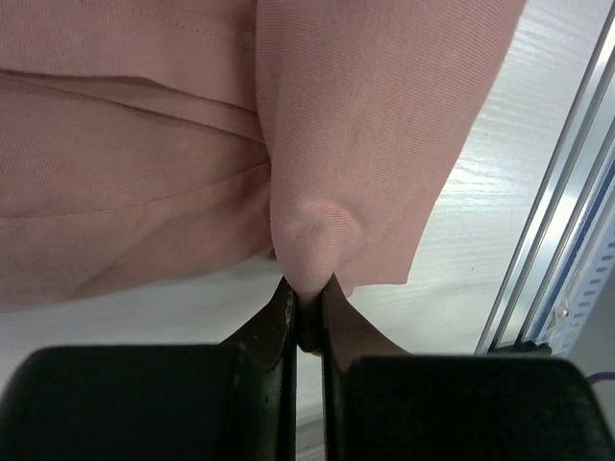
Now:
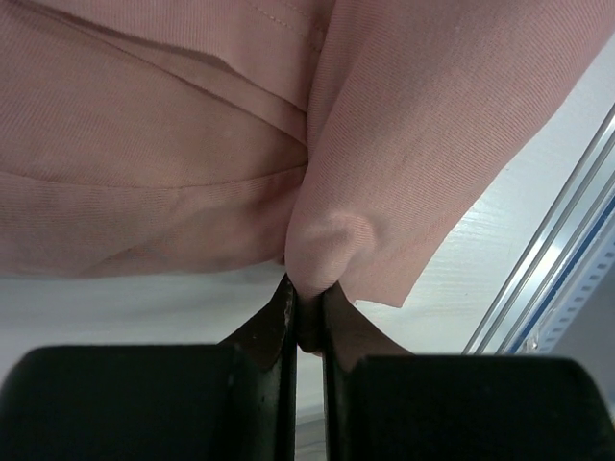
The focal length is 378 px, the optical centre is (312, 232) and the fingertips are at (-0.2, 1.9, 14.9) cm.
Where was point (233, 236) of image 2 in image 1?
[208, 239]
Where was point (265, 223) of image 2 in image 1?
[239, 223]
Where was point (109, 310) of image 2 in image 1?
[107, 327]
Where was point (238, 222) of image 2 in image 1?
[210, 226]
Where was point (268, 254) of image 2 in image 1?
[250, 251]
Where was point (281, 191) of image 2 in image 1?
[247, 190]
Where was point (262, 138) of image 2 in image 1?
[217, 143]
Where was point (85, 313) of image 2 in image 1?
[85, 333]
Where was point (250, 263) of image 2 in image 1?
[233, 263]
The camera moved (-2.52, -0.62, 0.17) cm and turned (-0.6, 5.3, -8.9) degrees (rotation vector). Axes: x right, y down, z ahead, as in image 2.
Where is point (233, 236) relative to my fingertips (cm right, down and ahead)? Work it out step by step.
Same point in image 1: (208, 239)
Lens distortion: small
Without the rotation = (208, 239) rotated by (0.6, -5.3, 8.9) degrees = (170, 216)
Parallax in x = 170 − 233 = -63 px
Pixels from centre = 170 − 312 = -142 px
Depth = (focal length × move right − pixels from centre × move ahead) / parallax = (378 × (-2.52) − (-142) × 0.17) / (-63) = (-952.56 − (-24.14)) / (-63) = -928.42 / (-63) = 14.7 cm
Right of the camera = (x − centre x) × depth / focal length = (233 − 312) × 14.7 / 378 = -3.1 cm
Down from the camera = (y − centre y) × depth / focal length = (236 − 232) × 14.7 / 378 = 0.2 cm
From the fingertips = (right, down, depth) − fingertips = (-3.1, 0.2, 14.7) − (-0.2, 1.9, 14.9) = (-2.9, -1.7, -0.2) cm
Between the fingers? maybe
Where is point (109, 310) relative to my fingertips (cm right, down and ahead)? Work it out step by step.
Same point in image 1: (107, 327)
Lens distortion: small
Without the rotation = (107, 327) rotated by (0.6, -5.3, 8.9) degrees = (47, 291)
Parallax in x = 47 − 109 = -62 px
Pixels from centre = 47 − 312 = -265 px
Depth = (focal length × move right − pixels from centre × move ahead) / parallax = (378 × (-2.52) − (-265) × 0.17) / (-62) = (-952.56 − (-45.05)) / (-62) = -907.51 / (-62) = 14.6 cm
Right of the camera ≈ -8.0 cm
Down from the camera ≈ 3.1 cm
From the fingertips = (right, down, depth) − fingertips = (-8.0, 3.1, 14.6) − (-0.2, 1.9, 14.9) = (-7.8, 1.2, -0.3) cm
Between the fingers? no
